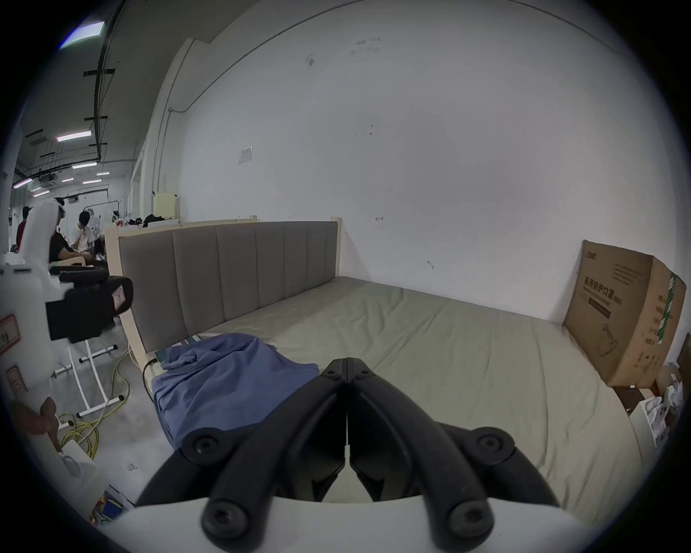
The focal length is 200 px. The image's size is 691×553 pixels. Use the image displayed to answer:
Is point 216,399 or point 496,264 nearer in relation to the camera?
point 216,399

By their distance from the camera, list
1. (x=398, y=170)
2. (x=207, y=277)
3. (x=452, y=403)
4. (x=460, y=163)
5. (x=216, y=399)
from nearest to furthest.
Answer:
1. (x=216, y=399)
2. (x=452, y=403)
3. (x=207, y=277)
4. (x=460, y=163)
5. (x=398, y=170)

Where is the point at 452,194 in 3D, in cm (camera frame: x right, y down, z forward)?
(57.6, -44.3, 94.1)

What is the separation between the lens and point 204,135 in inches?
79.15

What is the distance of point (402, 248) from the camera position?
3.771 ft

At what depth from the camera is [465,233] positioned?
960 mm

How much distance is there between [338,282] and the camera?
124.0 cm

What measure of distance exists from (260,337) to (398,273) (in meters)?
0.861

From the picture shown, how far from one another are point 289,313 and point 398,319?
1.441ft

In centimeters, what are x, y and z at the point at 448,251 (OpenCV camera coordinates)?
(56.4, -13.8, 102.6)

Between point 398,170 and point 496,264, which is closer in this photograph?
point 496,264

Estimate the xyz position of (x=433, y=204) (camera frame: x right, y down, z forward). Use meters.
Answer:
(0.481, -0.396, 1.007)

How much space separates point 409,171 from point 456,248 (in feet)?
1.657

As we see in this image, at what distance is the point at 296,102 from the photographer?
1240 mm

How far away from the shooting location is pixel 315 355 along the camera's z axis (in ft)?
1.809

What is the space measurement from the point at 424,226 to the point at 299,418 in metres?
1.148

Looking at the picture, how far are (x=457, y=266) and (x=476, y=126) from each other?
2.650 ft

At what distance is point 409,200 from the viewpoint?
1.066m

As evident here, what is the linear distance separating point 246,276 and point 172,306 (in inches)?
12.03

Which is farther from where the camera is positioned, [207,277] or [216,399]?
[207,277]

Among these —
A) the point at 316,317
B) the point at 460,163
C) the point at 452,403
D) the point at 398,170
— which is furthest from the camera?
the point at 398,170

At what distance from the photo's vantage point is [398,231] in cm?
113.9

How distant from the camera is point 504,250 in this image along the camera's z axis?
865mm
